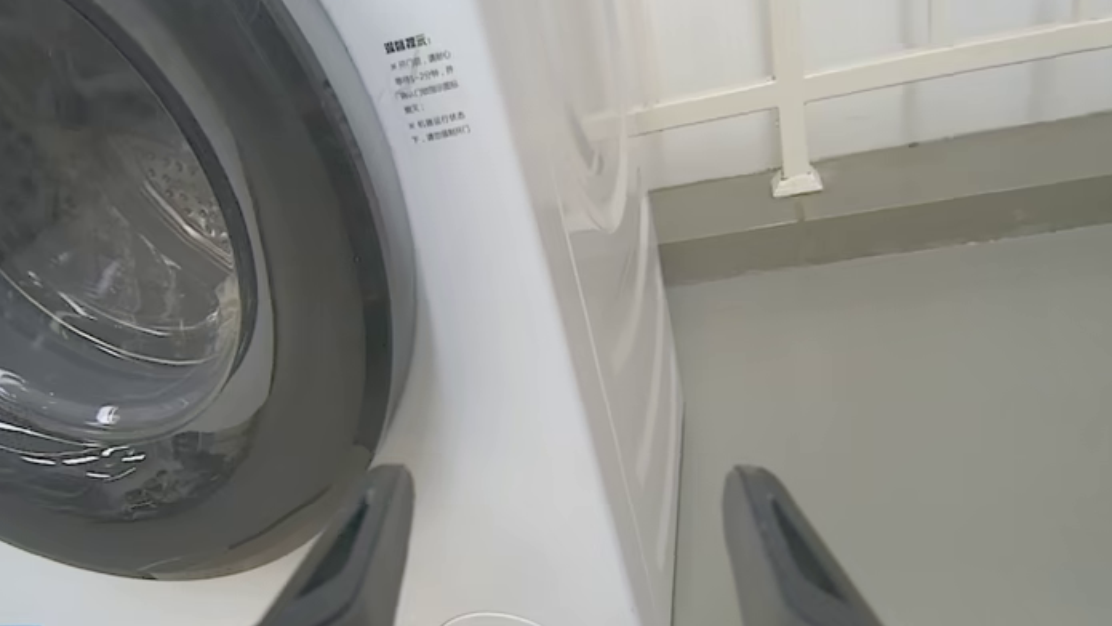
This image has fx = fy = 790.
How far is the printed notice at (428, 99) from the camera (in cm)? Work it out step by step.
Real size: about 4.6 cm
Edges: (413, 36), (439, 141)
Size in the image = sqrt((439 - 413)^2 + (141 - 36)^2) = 108 px
Distance = focal length * real size / size in the image = 790 * 4.6 / 108 = 33.6 cm
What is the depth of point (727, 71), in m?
1.134
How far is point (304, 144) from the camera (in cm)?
33.1
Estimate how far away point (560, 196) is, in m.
0.418
